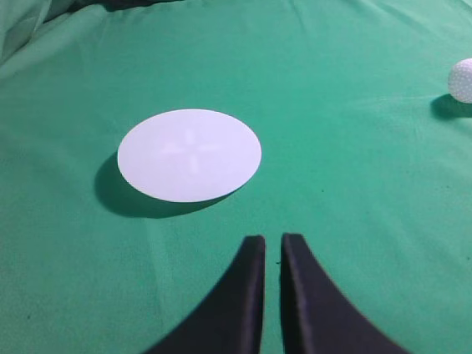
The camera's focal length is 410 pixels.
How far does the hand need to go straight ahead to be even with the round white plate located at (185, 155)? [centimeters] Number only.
21.9

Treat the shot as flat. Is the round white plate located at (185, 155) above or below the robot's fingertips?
above

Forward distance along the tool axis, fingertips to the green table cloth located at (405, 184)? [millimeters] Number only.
179

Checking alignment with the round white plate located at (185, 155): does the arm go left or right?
left

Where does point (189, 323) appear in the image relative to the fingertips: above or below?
below

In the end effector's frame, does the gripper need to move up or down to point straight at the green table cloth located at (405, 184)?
down

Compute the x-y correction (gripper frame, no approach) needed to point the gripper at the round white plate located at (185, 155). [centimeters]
left: 7.2; down: 4.8

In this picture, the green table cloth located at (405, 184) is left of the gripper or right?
right

